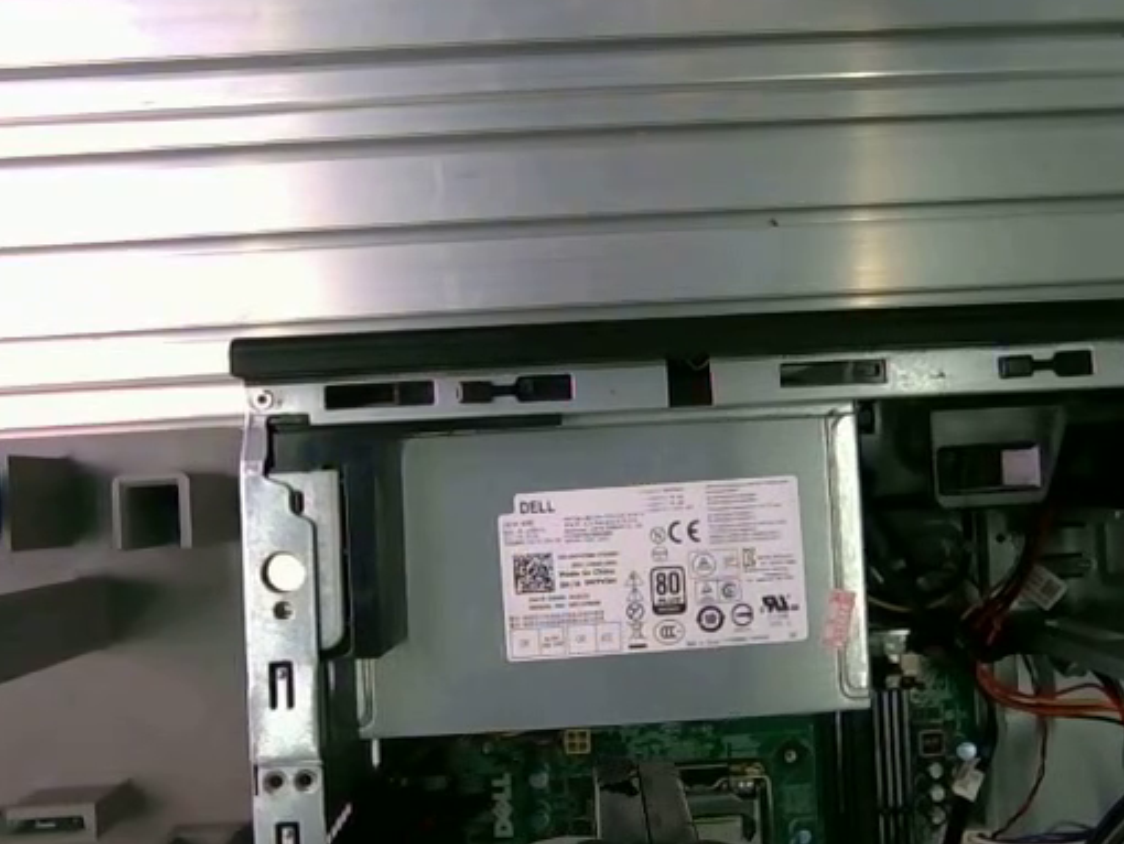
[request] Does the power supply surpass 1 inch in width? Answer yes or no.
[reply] Yes.
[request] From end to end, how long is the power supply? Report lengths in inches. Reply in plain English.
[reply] The overall length of the power supply works out to 4.5 inches.
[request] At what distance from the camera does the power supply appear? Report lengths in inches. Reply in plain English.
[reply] The power supply appears at a camera distance of 8.7 inches.
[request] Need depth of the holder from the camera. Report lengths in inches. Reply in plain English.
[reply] The scene depth at the holder is 13.0 inches.
